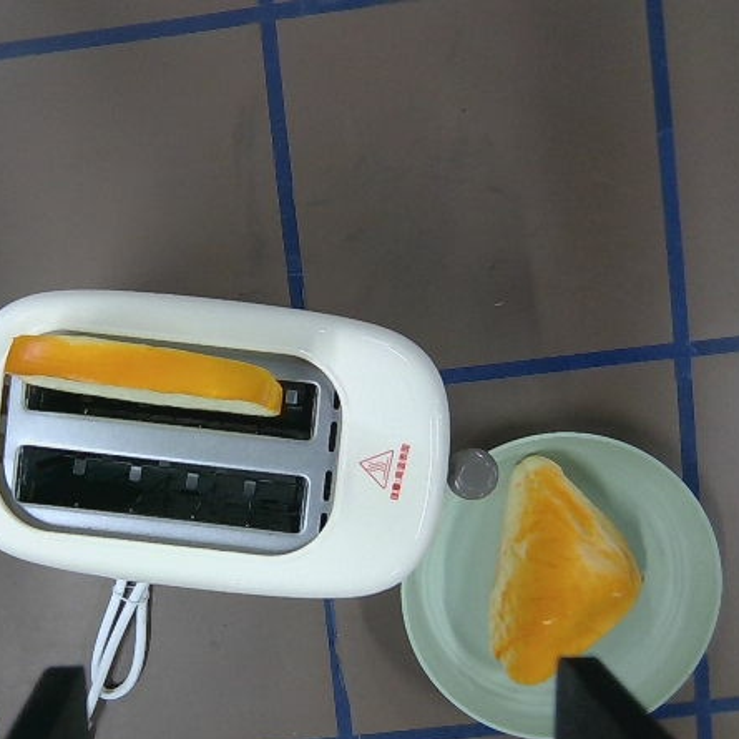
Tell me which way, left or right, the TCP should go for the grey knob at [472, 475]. right
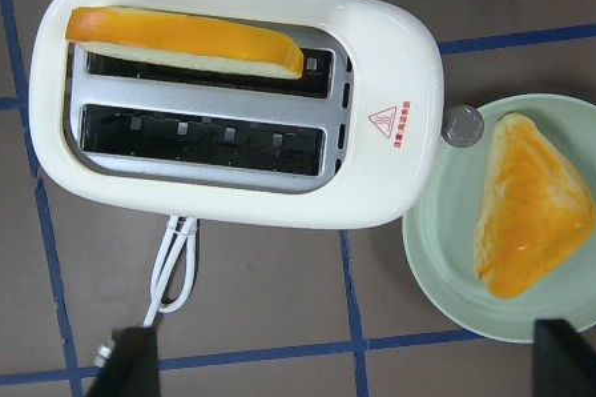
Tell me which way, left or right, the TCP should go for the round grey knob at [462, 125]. right
